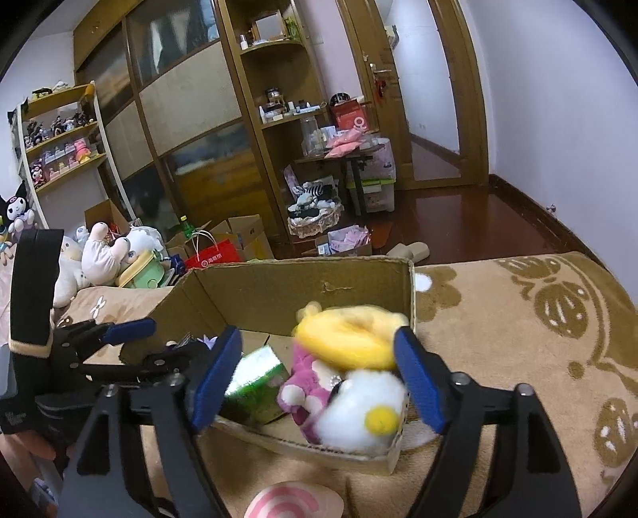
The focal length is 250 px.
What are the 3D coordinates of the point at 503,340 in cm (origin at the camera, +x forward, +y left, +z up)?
(19.5, -19.4, -7.9)

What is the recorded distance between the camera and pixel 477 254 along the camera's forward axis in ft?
3.38

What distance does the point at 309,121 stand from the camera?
1.01 metres

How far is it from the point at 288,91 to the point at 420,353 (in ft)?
4.89

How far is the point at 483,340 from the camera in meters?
0.21

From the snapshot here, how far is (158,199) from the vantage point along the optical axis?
1505 millimetres

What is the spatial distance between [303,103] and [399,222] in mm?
900

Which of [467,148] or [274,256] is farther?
[467,148]

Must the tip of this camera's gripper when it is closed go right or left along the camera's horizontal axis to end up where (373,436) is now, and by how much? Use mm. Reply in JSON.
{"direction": "right", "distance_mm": 25}

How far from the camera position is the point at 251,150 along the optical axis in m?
1.21

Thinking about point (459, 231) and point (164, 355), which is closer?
point (164, 355)

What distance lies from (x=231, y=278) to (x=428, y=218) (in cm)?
138.5

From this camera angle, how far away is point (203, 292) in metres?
0.28

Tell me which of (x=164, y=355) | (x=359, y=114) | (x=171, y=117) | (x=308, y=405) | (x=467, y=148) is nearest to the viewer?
(x=164, y=355)

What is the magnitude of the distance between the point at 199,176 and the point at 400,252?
125.3cm

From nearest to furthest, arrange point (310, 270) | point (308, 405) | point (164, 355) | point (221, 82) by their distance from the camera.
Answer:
point (164, 355) → point (308, 405) → point (310, 270) → point (221, 82)

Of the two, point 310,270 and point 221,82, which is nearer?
point 310,270

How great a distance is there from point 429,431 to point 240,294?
23.9cm

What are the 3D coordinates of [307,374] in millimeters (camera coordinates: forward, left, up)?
(187, 9, -90)

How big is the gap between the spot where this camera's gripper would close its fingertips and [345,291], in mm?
94

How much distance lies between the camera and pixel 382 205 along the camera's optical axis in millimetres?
1459

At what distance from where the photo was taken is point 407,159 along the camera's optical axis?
1.61m

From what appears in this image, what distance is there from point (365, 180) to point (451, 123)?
36.14 inches

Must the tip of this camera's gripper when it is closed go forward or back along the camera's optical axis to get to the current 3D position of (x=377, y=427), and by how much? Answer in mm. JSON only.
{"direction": "back", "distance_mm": 34}

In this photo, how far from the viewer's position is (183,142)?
3.716 ft

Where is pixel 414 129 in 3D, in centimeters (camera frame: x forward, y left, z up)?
(152.2, -71.2, 99.8)

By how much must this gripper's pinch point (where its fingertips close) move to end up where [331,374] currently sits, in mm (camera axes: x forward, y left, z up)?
(55, -10, -52)
